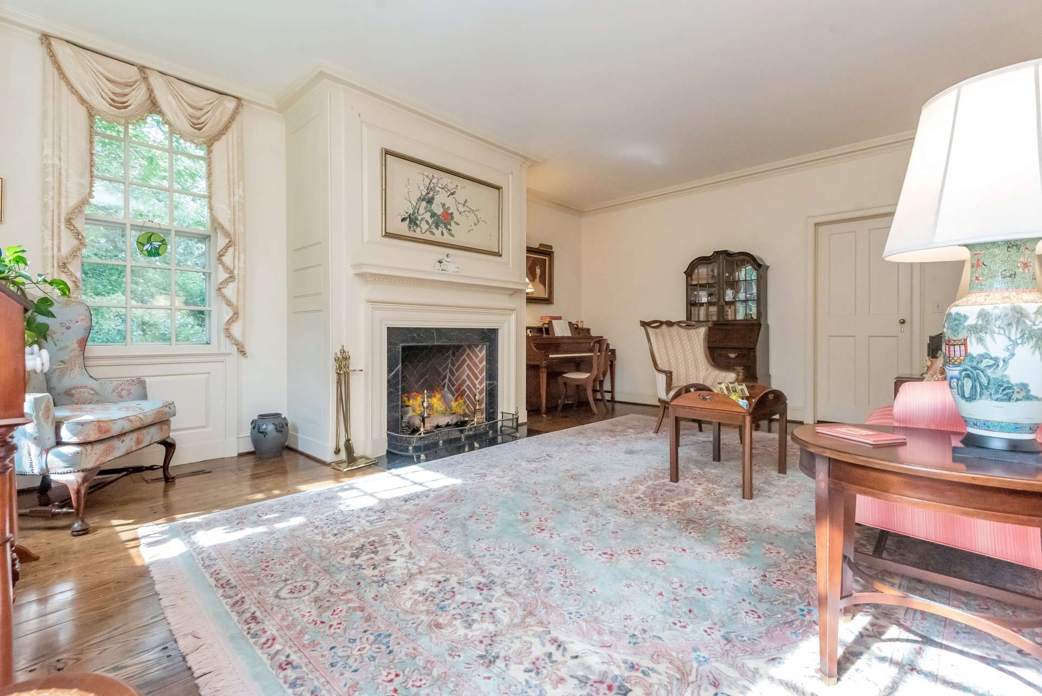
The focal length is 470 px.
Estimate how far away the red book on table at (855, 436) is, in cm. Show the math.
Edge pixels: (817, 426), (903, 443)
Physical size ≈ 23.5 cm
Apparent size = √((903 − 817)² + (443 − 426)²) = 88 px
Distance = focal length × physical size / apparent size = 470 × 23.5 / 88 = 125.5 cm
